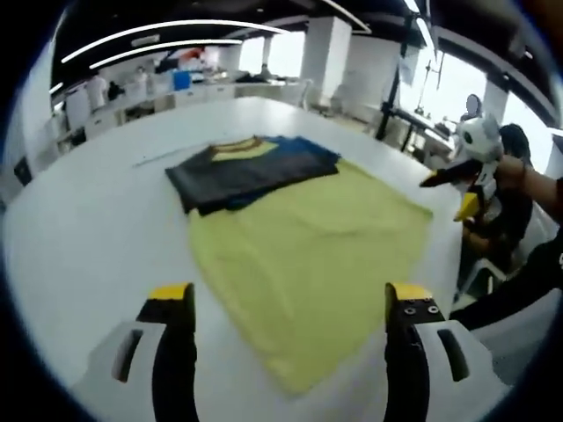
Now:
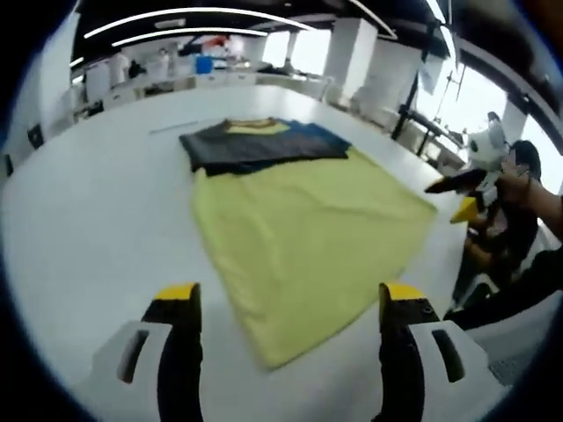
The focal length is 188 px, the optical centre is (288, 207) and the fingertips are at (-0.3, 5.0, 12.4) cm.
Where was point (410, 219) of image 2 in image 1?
[408, 228]
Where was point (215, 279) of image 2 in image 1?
[226, 321]
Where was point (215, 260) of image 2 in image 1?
[224, 307]
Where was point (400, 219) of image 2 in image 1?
[399, 230]
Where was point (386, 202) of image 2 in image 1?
[383, 215]
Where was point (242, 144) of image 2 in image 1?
[230, 173]
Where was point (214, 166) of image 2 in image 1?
[206, 205]
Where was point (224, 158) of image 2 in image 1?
[215, 193]
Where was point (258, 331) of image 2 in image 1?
[275, 364]
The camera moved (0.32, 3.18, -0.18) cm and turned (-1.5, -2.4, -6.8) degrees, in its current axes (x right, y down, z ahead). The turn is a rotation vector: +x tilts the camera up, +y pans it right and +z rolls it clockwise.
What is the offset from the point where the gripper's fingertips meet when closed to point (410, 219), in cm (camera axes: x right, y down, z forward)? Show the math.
Same point in image 1: (408, 228)
Lens distortion: too large to triangulate
Depth by eye ~ 24.6 cm
Right of the camera ~ 18.9 cm
Down from the camera ~ 1.8 cm
From the fingertips = (right, down, depth) - fingertips = (18.9, 1.8, 24.6) - (-0.3, 5.0, 12.4) = (19.2, -3.2, 12.2) cm
Between the fingers? no
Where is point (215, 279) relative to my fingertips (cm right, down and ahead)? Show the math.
Same point in image 1: (226, 321)
Lens distortion: too large to triangulate
Depth by eye ~ 13.8 cm
Right of the camera ~ -6.0 cm
Down from the camera ~ 5.8 cm
From the fingertips = (right, down, depth) - fingertips = (-6.0, 5.8, 13.8) - (-0.3, 5.0, 12.4) = (-5.7, 0.8, 1.4) cm
Between the fingers? no
